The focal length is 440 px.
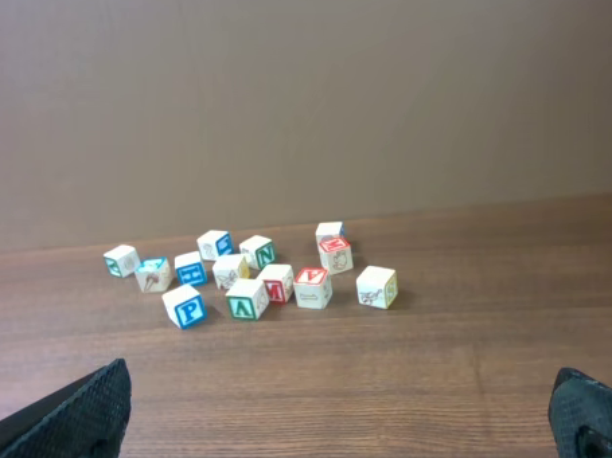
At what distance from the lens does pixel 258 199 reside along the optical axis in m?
0.640

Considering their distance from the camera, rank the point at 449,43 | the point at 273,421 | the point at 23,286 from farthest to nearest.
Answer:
1. the point at 23,286
2. the point at 449,43
3. the point at 273,421

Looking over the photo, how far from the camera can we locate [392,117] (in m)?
0.561

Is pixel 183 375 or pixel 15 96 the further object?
pixel 15 96

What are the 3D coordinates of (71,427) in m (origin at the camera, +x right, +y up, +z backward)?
(-0.040, -0.034, -0.078)

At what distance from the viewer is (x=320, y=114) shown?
22.54 inches

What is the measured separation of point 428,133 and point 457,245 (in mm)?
156

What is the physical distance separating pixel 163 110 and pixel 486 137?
1.412 ft

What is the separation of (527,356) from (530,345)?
0.013m

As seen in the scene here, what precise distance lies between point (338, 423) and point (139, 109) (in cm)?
48.6

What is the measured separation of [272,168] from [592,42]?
0.429 metres

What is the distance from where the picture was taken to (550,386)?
301mm

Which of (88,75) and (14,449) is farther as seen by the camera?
(88,75)

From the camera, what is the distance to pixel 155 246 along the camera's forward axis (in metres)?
0.662

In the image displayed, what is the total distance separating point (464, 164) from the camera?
57.6cm

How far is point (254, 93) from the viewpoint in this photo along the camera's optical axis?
572mm

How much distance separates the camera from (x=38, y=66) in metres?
0.595

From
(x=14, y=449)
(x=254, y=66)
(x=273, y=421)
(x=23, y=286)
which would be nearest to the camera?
(x=14, y=449)

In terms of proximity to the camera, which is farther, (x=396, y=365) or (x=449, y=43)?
(x=449, y=43)

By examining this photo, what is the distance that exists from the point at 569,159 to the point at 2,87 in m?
0.767

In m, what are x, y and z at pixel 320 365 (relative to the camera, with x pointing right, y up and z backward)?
(0.013, -0.115, -0.368)

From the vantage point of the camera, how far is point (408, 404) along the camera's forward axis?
313 mm

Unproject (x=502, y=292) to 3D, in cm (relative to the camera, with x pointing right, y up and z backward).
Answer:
(19.2, -6.2, -41.0)
